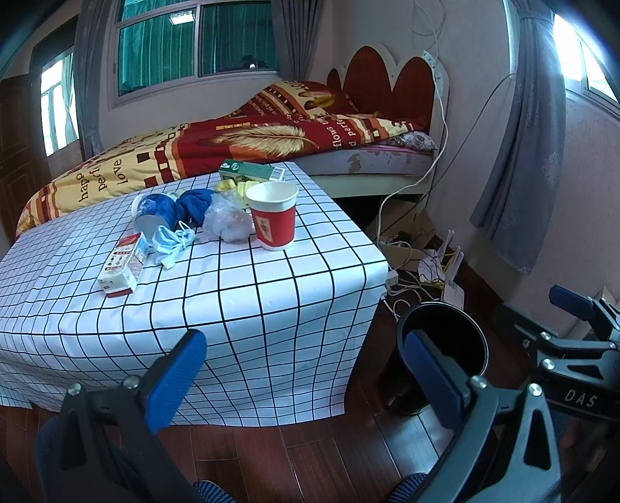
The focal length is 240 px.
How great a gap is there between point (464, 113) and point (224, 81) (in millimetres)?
1864

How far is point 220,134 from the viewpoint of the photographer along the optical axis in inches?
26.67

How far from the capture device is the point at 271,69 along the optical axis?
162.8 cm

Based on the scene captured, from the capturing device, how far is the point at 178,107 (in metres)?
1.508

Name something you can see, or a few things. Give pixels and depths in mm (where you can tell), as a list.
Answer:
- crumpled clear plastic bag (226, 219)
- small carton (123, 267): 244 mm
- table (271, 294): 270 mm
- pale blue face mask (171, 242): 307 mm
- red paper cup (273, 215): 284 mm
- green box (252, 171): 422 mm

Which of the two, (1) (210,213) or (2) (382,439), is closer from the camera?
(1) (210,213)

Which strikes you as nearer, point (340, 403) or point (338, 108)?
point (340, 403)

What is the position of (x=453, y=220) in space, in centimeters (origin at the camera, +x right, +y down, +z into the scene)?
(69.8, -20.2, 92.7)

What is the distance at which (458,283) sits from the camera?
88.7 cm

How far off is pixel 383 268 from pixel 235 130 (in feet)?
2.328

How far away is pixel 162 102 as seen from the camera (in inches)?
55.99

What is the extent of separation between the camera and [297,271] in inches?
11.44

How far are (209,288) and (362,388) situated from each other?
20.54 inches

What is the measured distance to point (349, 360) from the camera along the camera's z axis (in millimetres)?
429

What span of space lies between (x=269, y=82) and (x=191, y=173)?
5.533 feet

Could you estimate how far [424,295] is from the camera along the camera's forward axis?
839mm

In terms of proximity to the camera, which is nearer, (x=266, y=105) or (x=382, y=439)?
(x=382, y=439)

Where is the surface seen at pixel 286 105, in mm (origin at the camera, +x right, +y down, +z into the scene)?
(-109, -1044, 1301)
